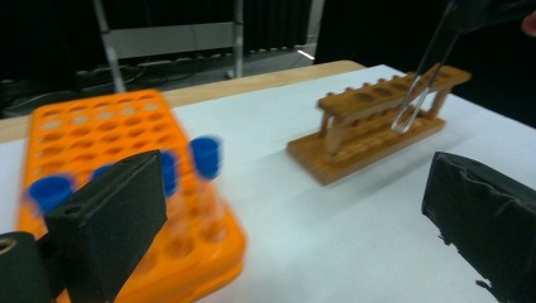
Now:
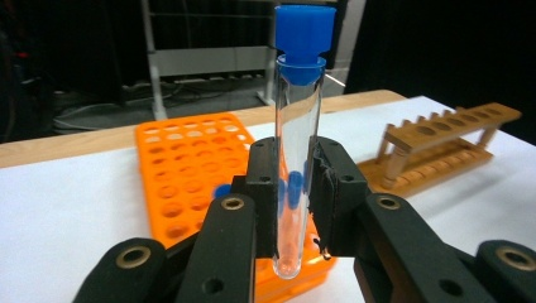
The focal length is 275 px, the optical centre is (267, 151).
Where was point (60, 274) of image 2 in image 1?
out of view
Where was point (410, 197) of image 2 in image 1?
[354, 172]
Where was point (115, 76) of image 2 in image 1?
[66, 60]
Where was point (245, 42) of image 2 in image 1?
[211, 18]
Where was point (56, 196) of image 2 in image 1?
out of view
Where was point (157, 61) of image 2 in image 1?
[113, 42]
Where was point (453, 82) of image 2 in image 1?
[418, 51]
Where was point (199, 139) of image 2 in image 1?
[108, 121]
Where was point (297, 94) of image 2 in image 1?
moved
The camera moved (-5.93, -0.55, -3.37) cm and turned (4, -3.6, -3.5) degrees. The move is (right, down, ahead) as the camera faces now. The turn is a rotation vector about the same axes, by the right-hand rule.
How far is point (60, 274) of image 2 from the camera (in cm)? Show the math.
Same point in image 1: out of view, so can't triangulate
Depth: about 21.7 cm
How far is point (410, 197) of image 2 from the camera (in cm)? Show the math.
Same point in image 1: (354, 172)
Lens distortion: small
With the camera's turn undone = (354, 172) rotated by (-4, 3.6, 3.5) degrees = (372, 198)
Parallax in x = 372 - 410 = -38 px
Pixels from centre = 372 - 267 = 105 px
Depth = (focal length * move right - pixels from centre * move ahead) / parallax = (275 * (-5.93) - 105 * (-3.37)) / (-38) = (-1630.75 - (-353.85)) / (-38) = -1276.9 / (-38) = 33.6 cm
